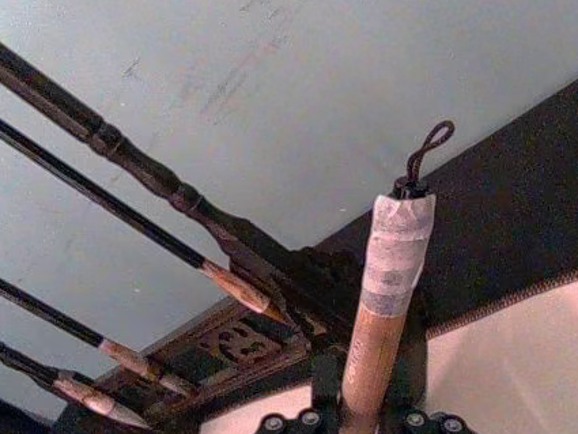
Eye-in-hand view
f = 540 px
distance from camera to point [113, 31]?
a. 783 mm
b. 392 mm

b

From this vantage point, how far off is point [521, 75]?
a. 342 mm
b. 938 mm
c. 567 mm

a

what depth is point [37, 181] at
a. 260 mm
b. 1100 mm
c. 535 mm
d. 126 mm

c

When you look at this photo, can you tell me which of the two, point [253, 404] or point [154, 276], is positioned farther away from the camera that took it?
a. point [154, 276]
b. point [253, 404]

a

Depth of point [363, 139] from the viewer?
a. 277 mm
b. 411 mm

b

Camera distance of point [479, 295]?
a. 629 mm
b. 292 mm

b

Please estimate how far point [479, 295] lies from point [37, 181].
a. 431 mm
b. 646 mm

a

